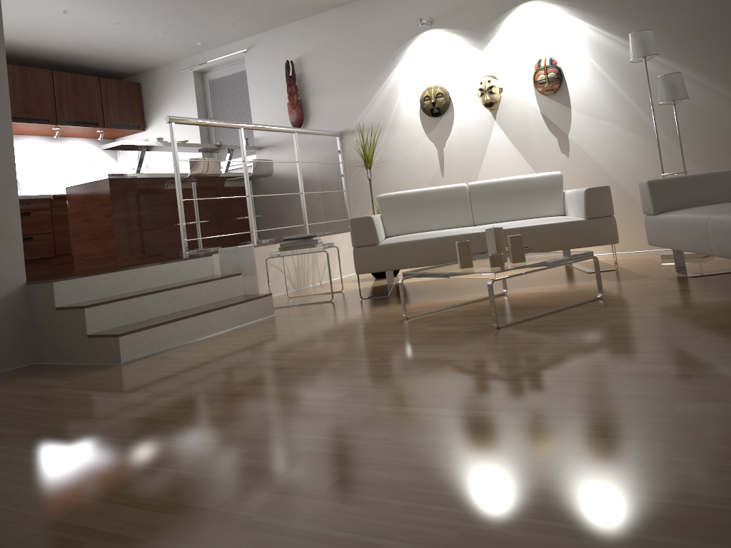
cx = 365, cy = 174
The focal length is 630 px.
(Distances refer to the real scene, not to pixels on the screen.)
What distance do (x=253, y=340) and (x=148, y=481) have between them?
180cm

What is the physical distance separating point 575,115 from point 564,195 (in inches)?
37.1

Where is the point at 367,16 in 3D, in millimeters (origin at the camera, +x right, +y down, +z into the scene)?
(18, -1626, 6431)

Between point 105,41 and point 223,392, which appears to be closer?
point 223,392

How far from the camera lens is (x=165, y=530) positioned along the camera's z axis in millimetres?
1265

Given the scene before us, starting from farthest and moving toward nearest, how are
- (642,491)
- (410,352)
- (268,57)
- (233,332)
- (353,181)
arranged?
1. (268,57)
2. (353,181)
3. (233,332)
4. (410,352)
5. (642,491)

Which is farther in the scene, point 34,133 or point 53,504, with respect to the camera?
point 34,133

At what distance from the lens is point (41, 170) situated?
7.50 metres

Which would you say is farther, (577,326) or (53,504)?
(577,326)

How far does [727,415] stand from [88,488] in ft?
5.11

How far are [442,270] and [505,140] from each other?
2.75 meters

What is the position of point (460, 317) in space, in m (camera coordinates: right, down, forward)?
(0.49, 0.74, 3.23)

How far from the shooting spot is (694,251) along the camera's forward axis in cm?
309

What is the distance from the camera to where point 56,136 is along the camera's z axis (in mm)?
7190

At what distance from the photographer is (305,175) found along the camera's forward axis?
684 centimetres

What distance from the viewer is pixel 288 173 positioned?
22.9 ft

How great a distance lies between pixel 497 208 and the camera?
4.81 meters

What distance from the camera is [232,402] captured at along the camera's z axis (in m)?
2.15

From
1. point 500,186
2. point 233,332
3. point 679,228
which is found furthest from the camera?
point 500,186

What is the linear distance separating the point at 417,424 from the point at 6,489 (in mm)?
1074

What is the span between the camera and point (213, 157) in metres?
7.72

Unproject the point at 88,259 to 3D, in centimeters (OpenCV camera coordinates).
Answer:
(-253, 78, 572)

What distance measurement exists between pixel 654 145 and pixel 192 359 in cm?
394
